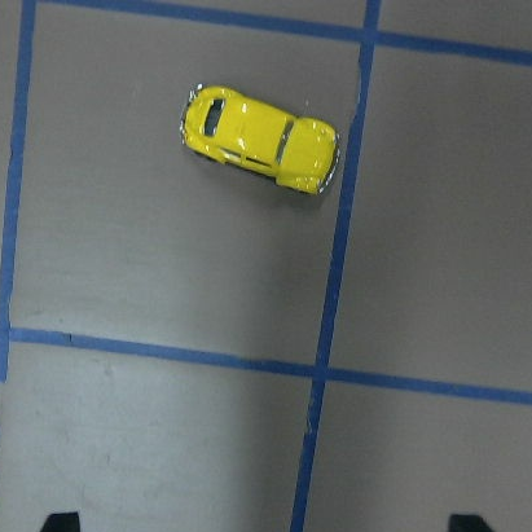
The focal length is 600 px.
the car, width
0.045 meters
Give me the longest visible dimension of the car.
0.112 meters
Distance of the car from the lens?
0.402 meters
